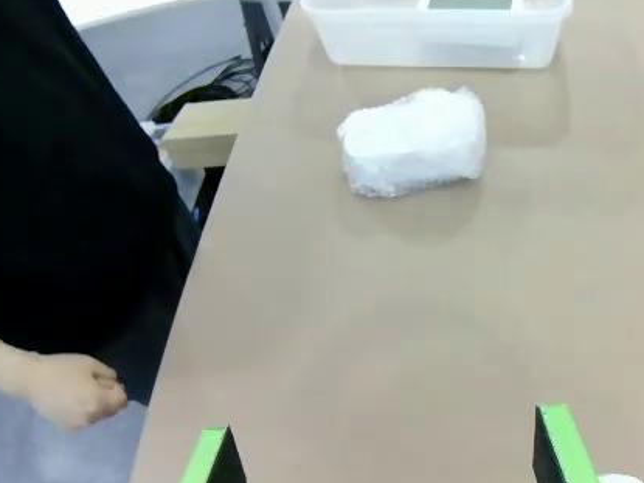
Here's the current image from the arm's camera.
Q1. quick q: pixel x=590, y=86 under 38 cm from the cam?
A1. no

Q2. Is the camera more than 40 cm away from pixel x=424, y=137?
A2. yes

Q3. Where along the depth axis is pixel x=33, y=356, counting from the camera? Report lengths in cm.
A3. 56.3 cm

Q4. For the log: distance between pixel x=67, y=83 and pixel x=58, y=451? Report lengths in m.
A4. 1.392 m

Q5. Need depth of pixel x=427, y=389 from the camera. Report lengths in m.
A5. 0.472 m

